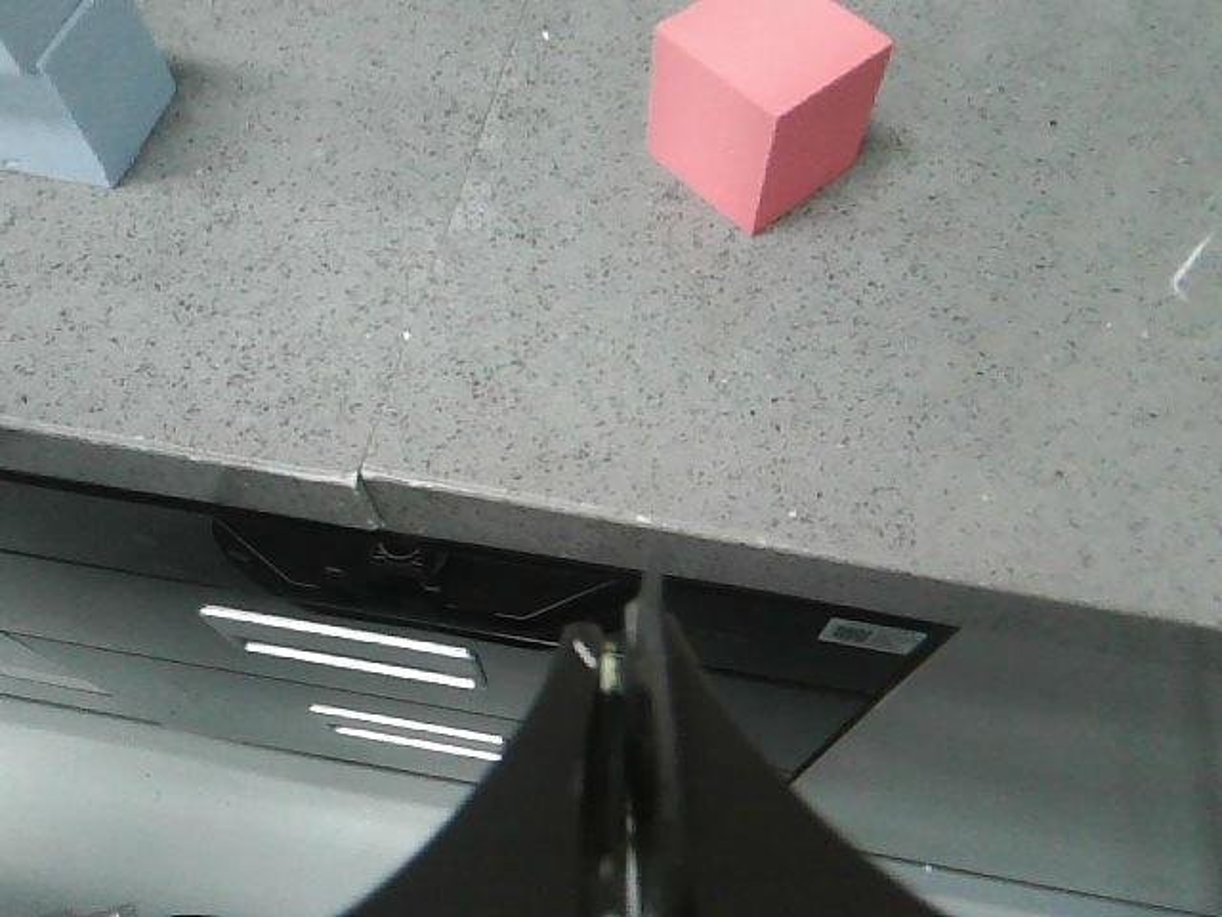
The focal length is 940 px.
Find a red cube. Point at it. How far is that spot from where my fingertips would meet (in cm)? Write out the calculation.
Where the fingertips would meet: at (629, 694), depth ≈ 11.7 cm
Red cube: at (766, 85), depth ≈ 32.4 cm
Forward = object depth − fingertip depth = 32.4 − 11.7 = 20.7 cm
Right of the fingertips ≈ 5.2 cm
Down from the fingertips ≈ -15.2 cm
Straight-line distance = √(forward² + right² + down²) = √(20.7² + 5.2² + (-15.2)²) = 26.2 cm
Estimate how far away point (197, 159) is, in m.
0.384
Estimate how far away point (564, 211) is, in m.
0.374
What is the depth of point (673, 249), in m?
0.365
